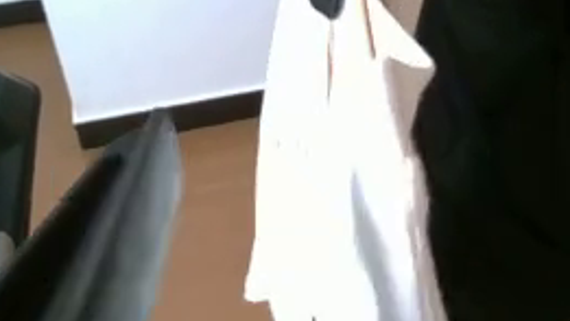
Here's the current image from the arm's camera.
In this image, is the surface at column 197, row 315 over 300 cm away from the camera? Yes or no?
no
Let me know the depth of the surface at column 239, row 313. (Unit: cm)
about 154 cm
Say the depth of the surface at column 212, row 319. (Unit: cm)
about 154 cm
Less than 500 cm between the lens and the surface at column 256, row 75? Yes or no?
yes
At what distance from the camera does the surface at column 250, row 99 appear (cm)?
about 205 cm
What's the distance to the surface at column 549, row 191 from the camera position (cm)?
about 64 cm
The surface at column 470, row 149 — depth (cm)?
about 65 cm
